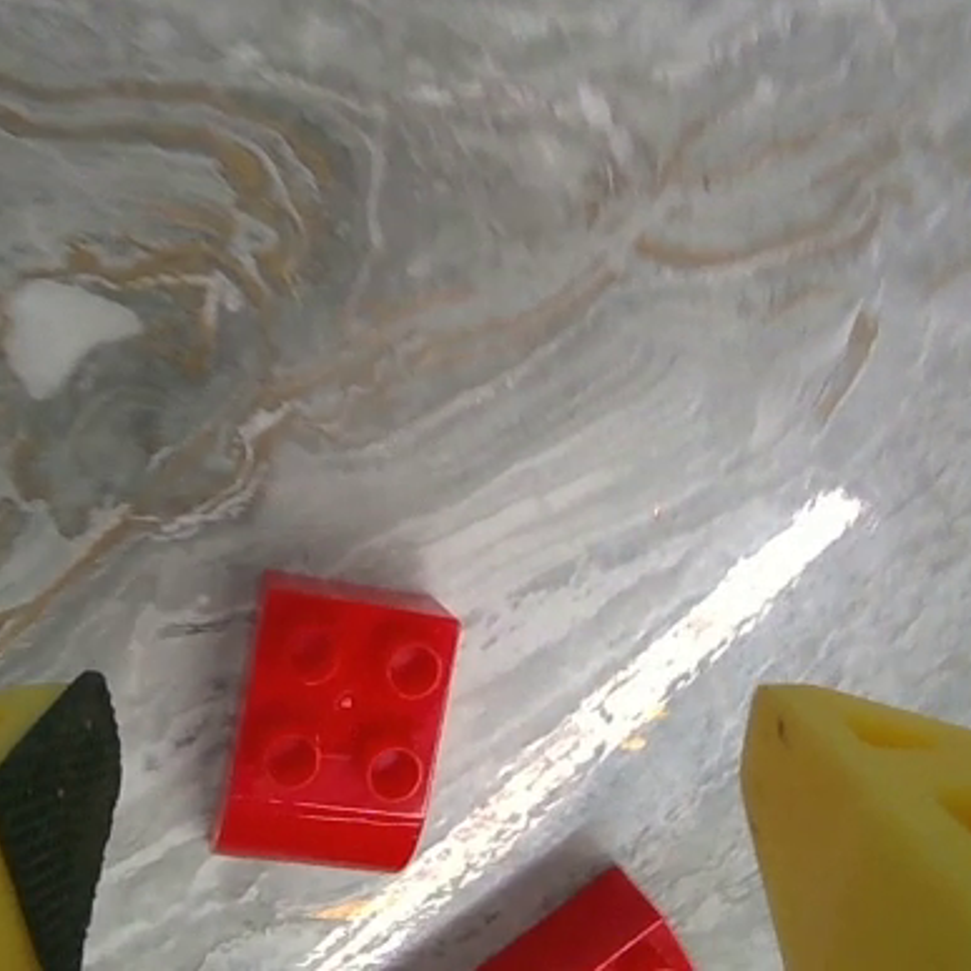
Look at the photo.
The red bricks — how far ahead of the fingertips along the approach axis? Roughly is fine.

0.05 m

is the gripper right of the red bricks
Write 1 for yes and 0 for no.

1

